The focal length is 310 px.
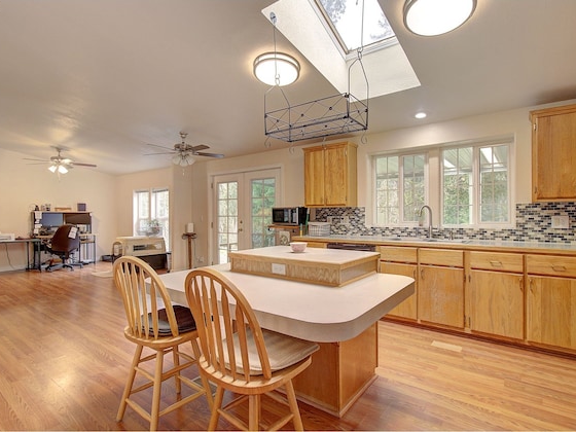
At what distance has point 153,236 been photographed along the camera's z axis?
264 inches

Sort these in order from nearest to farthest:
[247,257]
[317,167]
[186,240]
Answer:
[247,257] → [317,167] → [186,240]

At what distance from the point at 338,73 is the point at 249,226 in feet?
10.2

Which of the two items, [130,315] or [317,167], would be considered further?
[317,167]

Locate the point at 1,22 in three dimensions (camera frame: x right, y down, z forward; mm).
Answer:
(-2244, -1517, 2372)

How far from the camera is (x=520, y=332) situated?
8.72ft

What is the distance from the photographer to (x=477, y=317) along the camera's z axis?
9.34 feet

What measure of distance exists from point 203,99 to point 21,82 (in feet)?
6.48

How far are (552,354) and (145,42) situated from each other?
4.15 m

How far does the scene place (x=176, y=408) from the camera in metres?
1.73

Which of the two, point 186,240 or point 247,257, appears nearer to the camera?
point 247,257

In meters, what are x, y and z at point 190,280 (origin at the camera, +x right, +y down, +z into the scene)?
(-0.40, 0.27, 1.27)

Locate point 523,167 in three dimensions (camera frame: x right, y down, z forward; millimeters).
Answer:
(2280, -475, 3068)

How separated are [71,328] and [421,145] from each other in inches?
166

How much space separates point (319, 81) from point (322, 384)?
240cm

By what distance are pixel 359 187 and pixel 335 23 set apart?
199cm

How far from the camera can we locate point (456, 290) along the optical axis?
2.94 meters

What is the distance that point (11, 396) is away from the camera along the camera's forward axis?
194cm

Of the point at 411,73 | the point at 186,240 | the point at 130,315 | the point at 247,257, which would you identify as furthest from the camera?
the point at 186,240

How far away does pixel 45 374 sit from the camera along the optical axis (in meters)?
2.20

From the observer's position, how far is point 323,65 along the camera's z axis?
8.80ft

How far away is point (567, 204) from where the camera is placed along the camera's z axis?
9.48 feet

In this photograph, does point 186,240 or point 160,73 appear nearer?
point 160,73
